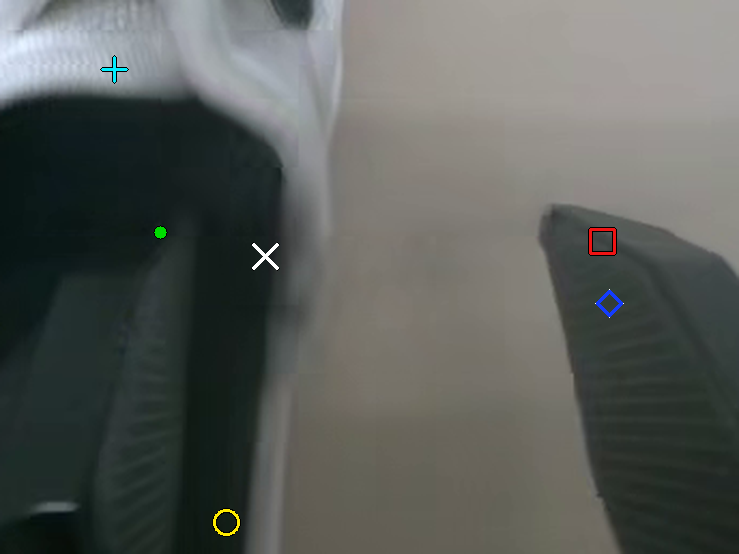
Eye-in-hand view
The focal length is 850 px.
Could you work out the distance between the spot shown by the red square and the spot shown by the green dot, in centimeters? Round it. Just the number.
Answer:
4
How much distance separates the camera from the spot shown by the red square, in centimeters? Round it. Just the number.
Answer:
8
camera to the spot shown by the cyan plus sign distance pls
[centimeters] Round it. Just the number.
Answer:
7
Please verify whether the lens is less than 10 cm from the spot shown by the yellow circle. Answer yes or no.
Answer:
Yes
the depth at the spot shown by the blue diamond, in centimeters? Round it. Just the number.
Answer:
8
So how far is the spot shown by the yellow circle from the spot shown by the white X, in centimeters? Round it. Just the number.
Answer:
3
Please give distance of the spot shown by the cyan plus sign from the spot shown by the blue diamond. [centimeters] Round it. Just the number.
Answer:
5
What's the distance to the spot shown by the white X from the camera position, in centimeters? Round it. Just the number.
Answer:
9
